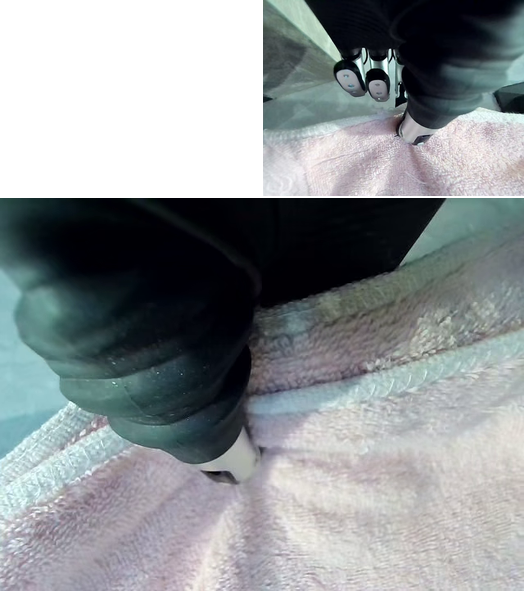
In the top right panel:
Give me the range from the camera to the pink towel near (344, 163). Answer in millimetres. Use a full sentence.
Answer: Along the camera's viewing axis, the pink towel near (344, 163) is 99 mm out.
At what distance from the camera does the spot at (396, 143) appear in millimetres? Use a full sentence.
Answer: Looking through the camera, the spot at (396, 143) is about 101 mm away.
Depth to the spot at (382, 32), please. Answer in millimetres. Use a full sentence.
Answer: Relative to the camera, the spot at (382, 32) sits at a depth of 66 mm.
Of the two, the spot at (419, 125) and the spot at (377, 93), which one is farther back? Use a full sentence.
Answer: When the spot at (419, 125) and the spot at (377, 93) are compared by camera distance, the farther is the spot at (377, 93).
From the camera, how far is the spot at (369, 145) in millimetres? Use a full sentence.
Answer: The distance between the camera and the spot at (369, 145) comes out to 102 mm.
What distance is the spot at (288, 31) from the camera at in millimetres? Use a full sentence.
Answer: The distance from the camera to the spot at (288, 31) is 114 mm.
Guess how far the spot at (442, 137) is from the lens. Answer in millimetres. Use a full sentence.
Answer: The estimated depth of the spot at (442, 137) from the camera is 99 mm.
